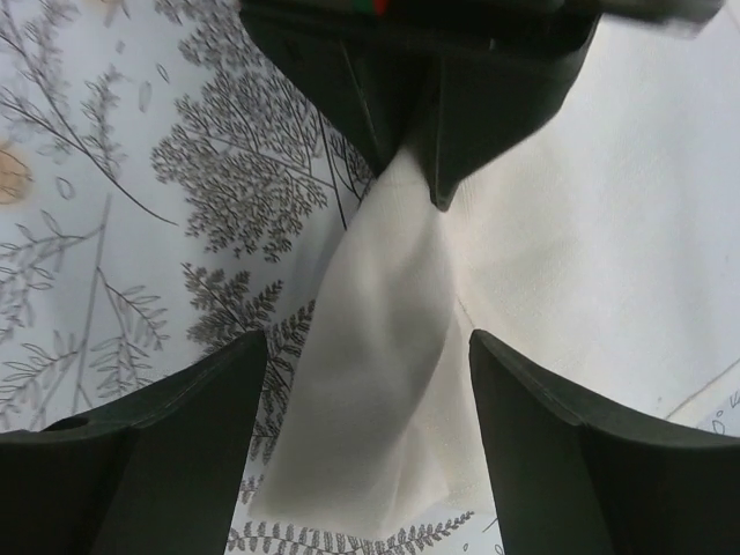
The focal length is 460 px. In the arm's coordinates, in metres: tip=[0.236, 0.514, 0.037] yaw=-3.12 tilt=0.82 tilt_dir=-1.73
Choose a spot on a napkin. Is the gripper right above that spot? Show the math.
Napkin: pixel (382, 383)
Where the gripper would land: (365, 340)
Offset right in the image ≈ 0.006 m
Offset up in the image ≈ -0.014 m
Image right, in the arm's axes = (cos(yaw), sin(yaw)) = (cos(-3.12), sin(-3.12)) = (-1.000, -0.022)
Image up, in the arm's axes = (-sin(yaw), cos(yaw)) = (0.022, -1.000)
Move = offset right × image right + offset up × image up = 0.006 × (-1.000, -0.022) + (-0.014) × (0.022, -1.000) = (-0.006, 0.014) m
Target = tip + move = (0.236, 0.514) + (-0.006, 0.014) = (0.230, 0.528) m
Length of the move = √((-0.006)² + 0.014²) = 0.015 m
Lined up (within 0.02 m)? 0.015 < 0.02, so yes
